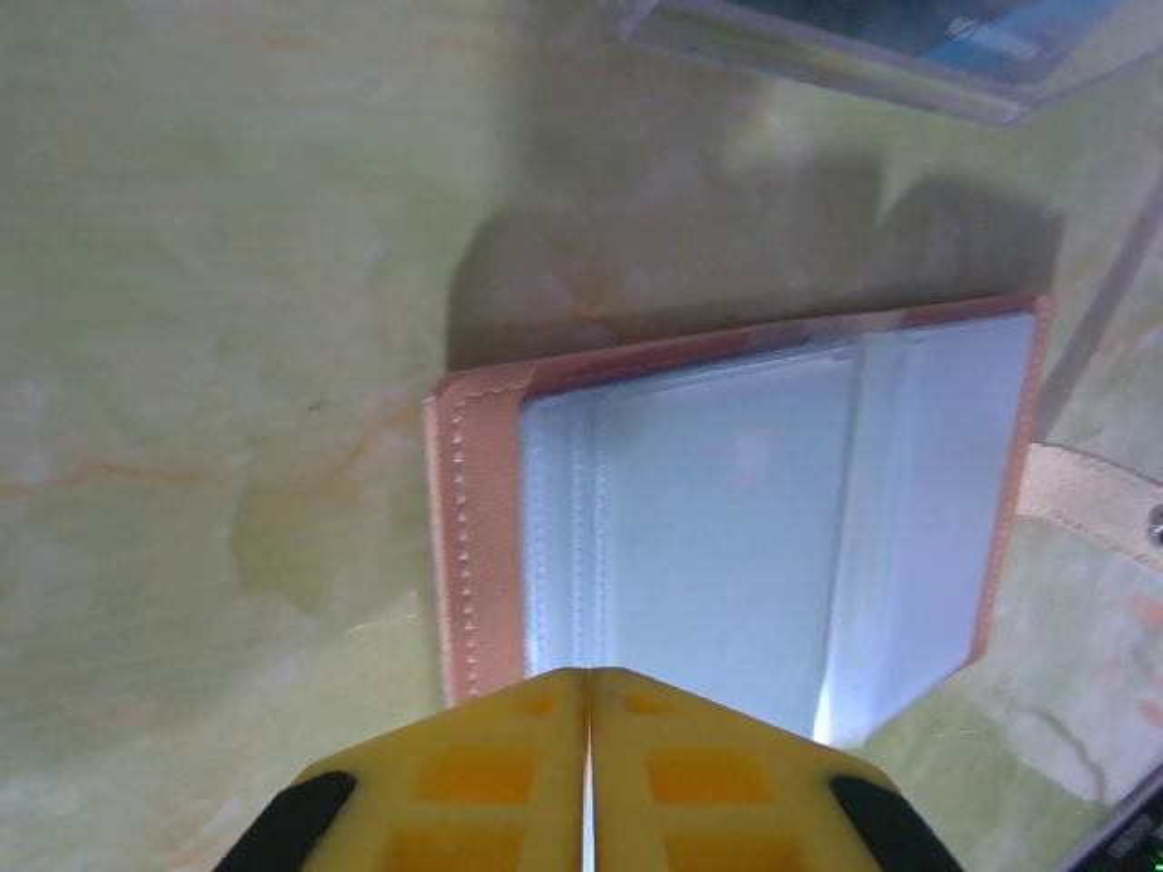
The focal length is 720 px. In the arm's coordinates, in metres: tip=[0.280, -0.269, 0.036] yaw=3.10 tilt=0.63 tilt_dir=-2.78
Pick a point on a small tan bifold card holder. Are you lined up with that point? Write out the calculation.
Small tan bifold card holder: at (749, 516)
Where the gripper would land, going straight down: (534, 611)
Gap right in the picture ≈ 0.041 m
Gap up in the picture ≈ 0.008 m
Picture right, in the arm's axes = (cos(yaw), sin(yaw)) = (cos(3.10), sin(3.10)) = (-0.999, 0.042)
Picture up, in the arm's axes = (-sin(yaw), cos(yaw)) = (-0.042, -0.999)
Move = gap right × picture right + gap up × picture up = 0.041 × (-0.999, 0.042) + 0.008 × (-0.042, -0.999) = (-0.041, -0.006) m
Goal = tip + move = (0.280, -0.269) + (-0.041, -0.006) = (0.239, -0.275) m
Distance to move = √((-0.041)² + (-0.006)²) = 0.041 m
Lined up (within 0.02 m)? 0.041 ≥ 0.02, so no
